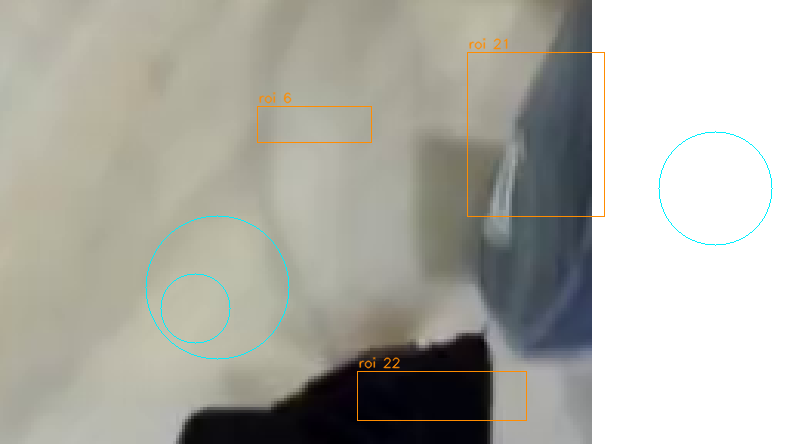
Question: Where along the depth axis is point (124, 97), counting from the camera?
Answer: 0.469 m or so.

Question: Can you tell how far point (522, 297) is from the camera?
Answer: About 0.377 m from the camera.

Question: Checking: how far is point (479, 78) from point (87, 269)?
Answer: Best guess: 0.177 m.

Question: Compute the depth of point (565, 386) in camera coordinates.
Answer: Point (565, 386) sits about 0.440 m away.

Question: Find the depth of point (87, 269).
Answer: I'd say 0.480 m.

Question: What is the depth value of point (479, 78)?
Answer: Point (479, 78) sits about 0.436 m away.

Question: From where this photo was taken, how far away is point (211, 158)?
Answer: About 0.464 m from the camera.

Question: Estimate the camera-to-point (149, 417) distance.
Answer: Somewhere near 0.481 m.

